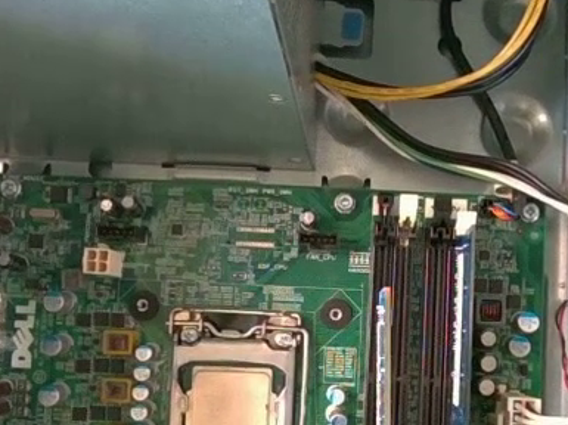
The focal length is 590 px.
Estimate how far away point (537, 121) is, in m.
0.243
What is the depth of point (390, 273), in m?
0.224
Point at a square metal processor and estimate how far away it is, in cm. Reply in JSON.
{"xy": [227, 415], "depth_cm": 22.0}
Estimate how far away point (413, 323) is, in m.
0.222
